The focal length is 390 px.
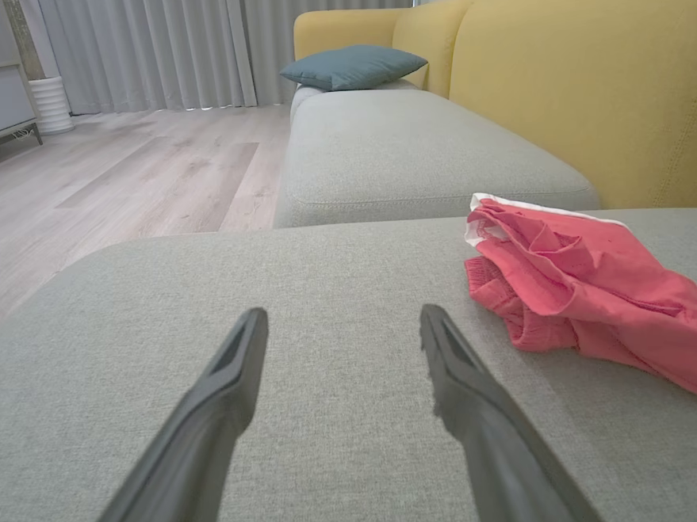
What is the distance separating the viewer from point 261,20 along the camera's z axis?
10.774ft

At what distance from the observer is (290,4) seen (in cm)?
324.8

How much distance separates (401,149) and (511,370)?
580mm

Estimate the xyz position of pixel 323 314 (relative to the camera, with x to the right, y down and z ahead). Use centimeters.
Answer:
(-2.0, 4.2, 30.0)

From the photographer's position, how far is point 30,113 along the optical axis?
2.45m

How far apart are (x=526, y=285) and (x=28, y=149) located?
10.333 feet

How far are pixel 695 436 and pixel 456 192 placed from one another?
1.592ft

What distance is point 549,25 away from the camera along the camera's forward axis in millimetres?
881

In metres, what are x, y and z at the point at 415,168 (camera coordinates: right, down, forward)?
(0.117, -0.160, 0.683)

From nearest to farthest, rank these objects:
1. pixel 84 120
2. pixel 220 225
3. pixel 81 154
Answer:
1. pixel 220 225
2. pixel 81 154
3. pixel 84 120

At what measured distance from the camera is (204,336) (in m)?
0.28

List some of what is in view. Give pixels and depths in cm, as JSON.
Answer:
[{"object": "blue pillow", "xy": [353, 66], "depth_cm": 160.5}]

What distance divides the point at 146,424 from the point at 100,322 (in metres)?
0.13

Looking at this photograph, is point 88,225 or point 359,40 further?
point 359,40

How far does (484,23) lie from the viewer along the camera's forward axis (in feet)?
4.01

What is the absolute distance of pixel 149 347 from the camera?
0.911 ft

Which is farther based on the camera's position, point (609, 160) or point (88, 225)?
point (88, 225)

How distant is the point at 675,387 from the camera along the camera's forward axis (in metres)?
0.23
